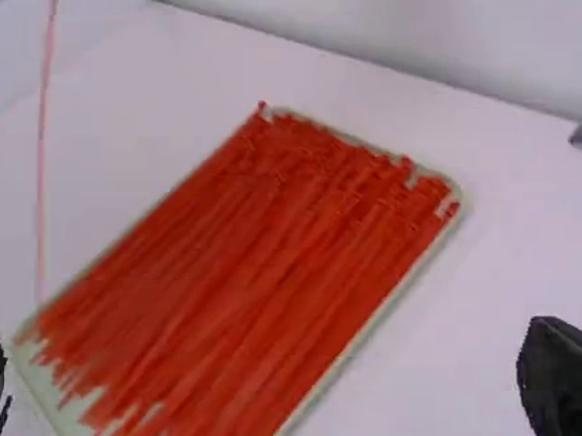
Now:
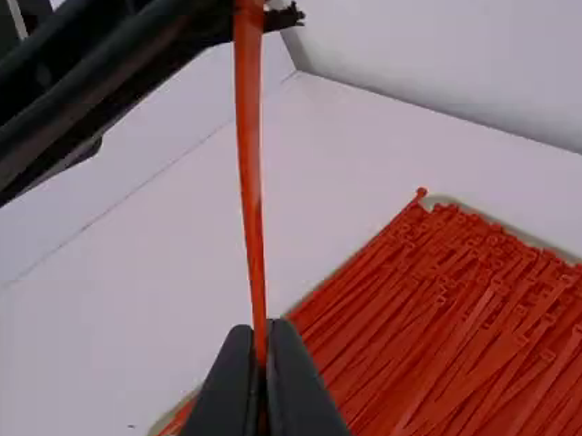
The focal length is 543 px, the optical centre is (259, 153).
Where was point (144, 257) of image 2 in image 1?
[0, 183]
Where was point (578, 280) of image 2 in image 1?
[381, 166]
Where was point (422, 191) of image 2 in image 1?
[262, 104]
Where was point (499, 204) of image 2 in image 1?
[326, 112]
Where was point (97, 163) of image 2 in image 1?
out of view
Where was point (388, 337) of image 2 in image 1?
[231, 226]
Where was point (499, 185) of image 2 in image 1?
[326, 96]
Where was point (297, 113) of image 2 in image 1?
[149, 40]
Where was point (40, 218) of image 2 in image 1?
out of view
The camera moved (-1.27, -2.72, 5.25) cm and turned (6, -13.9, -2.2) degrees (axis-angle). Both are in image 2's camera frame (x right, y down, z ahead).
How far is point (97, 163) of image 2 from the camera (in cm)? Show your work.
Same point in image 1: out of view, so can't triangulate
Estimated depth: about 79.9 cm
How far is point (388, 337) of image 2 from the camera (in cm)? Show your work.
Same point in image 1: (231, 226)
Lens distortion: small
Corrected for the turn = (231, 226) rotated by (-6, 13.9, 2.2) degrees = (361, 288)
Disparity in y = 288 - 337 = -49 px
Pixels from centre = 288 - 153 = 135 px
Depth = (focal length * move down - pixels from centre * move ahead) / disparity = (543 * (-2.72) - 135 * 5.25) / (-49) = (-1476.96 - 708.75) / (-49) = -2185.71 / (-49) = 44.6 cm
